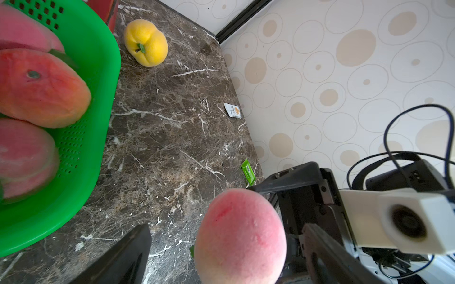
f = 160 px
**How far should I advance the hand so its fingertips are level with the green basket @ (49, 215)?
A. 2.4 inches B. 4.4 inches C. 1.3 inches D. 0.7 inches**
C.

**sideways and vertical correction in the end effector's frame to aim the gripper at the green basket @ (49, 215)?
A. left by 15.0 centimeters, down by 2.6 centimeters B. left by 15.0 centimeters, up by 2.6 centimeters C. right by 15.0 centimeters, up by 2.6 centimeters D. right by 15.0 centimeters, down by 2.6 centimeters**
A.

